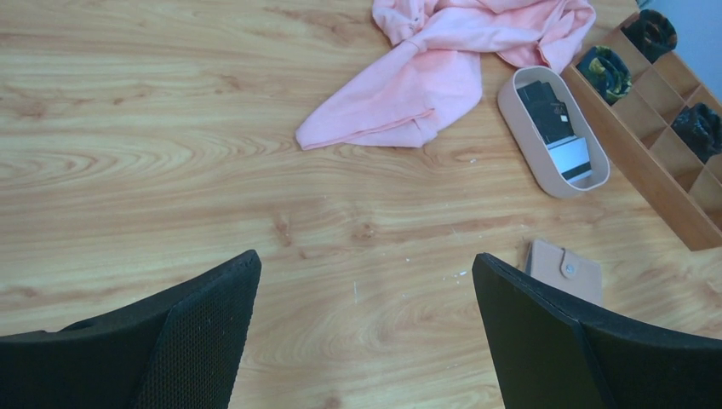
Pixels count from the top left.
how much farther is pixel (369, 164) compared to pixel (102, 175)

About 9.4cm.

how much farther is pixel (349, 173) compared to pixel (117, 239)

About 9.5cm.

Pixel (370, 29) closer than pixel (22, 202)? (yes/no)

No.

Not the pixel distance, the real one: how far is pixel (22, 202) from pixel (117, 239)?

About 8.2cm.

